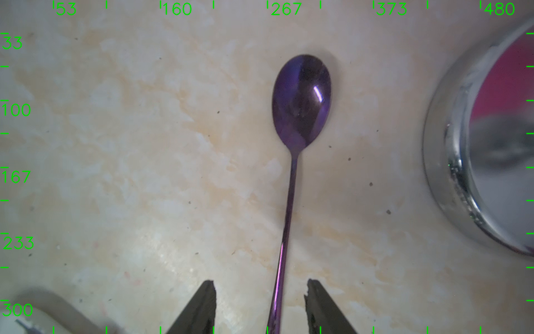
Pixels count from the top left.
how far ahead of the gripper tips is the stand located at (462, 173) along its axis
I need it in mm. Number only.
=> 39
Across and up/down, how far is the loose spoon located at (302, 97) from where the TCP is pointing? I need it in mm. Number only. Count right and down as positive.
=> (21, -72)
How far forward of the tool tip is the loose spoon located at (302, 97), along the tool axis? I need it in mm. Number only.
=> 76
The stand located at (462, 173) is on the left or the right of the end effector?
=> right
